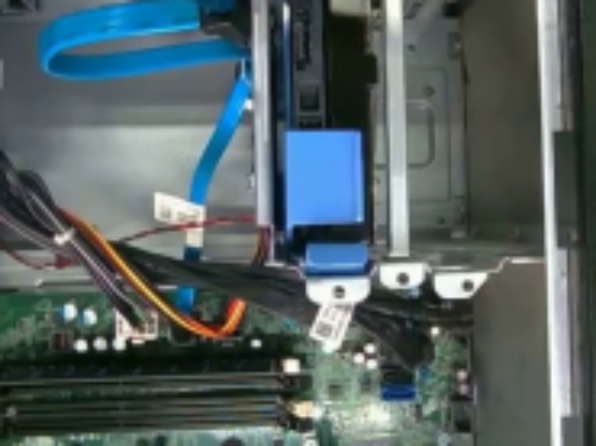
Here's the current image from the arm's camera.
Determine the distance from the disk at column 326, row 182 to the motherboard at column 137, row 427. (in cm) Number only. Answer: 19.3
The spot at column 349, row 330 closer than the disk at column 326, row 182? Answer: no
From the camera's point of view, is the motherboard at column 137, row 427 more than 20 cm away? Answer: yes
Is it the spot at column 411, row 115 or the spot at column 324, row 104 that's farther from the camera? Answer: spot at column 411, row 115
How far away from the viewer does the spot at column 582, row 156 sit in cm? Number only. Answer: 15.8
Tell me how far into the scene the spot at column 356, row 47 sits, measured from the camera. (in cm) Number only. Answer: 17.7
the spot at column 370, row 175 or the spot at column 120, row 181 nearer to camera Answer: spot at column 370, row 175
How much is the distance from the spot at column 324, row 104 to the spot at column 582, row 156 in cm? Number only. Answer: 7.1
